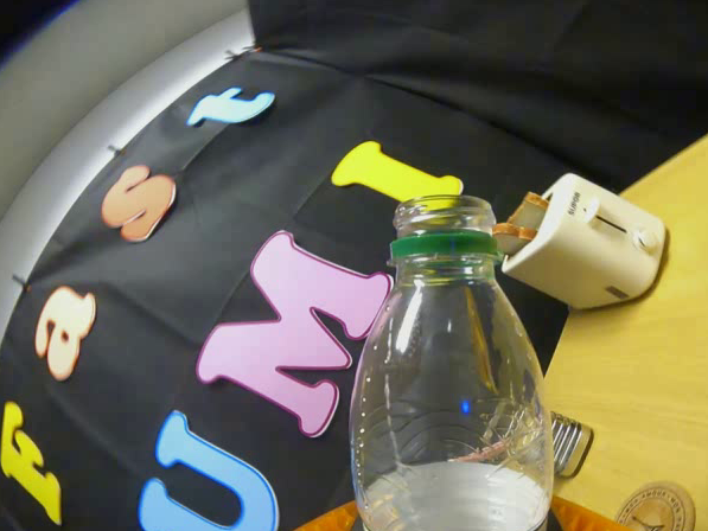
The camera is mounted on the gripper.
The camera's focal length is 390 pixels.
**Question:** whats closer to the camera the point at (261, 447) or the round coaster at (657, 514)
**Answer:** The round coaster at (657, 514).

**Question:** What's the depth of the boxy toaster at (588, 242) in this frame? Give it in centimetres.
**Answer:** Roughly 38.2cm.

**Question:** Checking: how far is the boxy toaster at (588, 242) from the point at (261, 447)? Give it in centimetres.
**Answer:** Roughly 61.6cm.

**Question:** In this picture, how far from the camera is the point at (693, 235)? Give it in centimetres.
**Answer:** Roughly 36.3cm.

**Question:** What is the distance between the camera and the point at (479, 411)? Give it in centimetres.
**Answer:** Roughly 8.3cm.

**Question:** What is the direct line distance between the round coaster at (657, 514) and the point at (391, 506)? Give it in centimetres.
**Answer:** Roughly 27.7cm.

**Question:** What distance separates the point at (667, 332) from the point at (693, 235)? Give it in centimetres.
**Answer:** Roughly 17.1cm.

